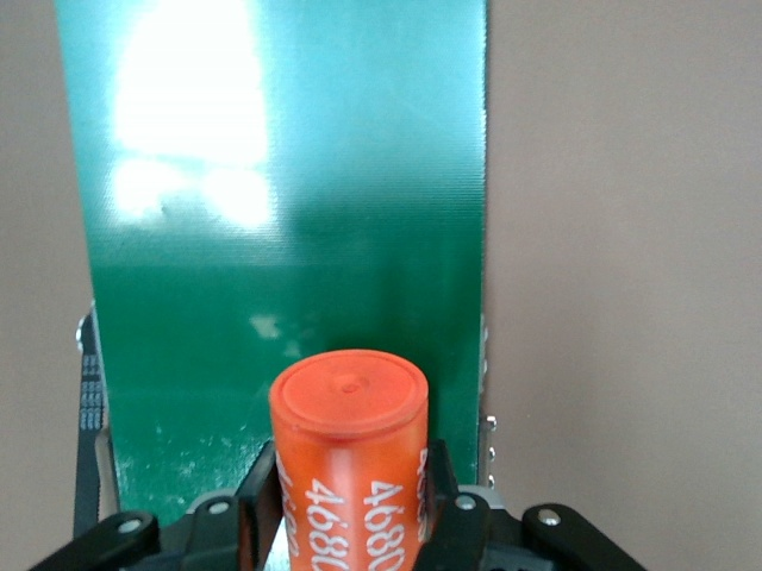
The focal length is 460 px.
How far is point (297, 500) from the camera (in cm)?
12.6
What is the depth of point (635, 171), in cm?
24.3
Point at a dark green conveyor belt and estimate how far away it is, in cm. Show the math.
Pixel: (286, 238)
Edge pixels: (91, 262), (482, 262)
Size in pixels = 482 - 91 = 391 px
Physical size ≈ 14.7 cm
Depth = focal length × physical size / size in pixels = 460 × 14.7 / 391 = 17.3 cm
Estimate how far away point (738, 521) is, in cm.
28.1
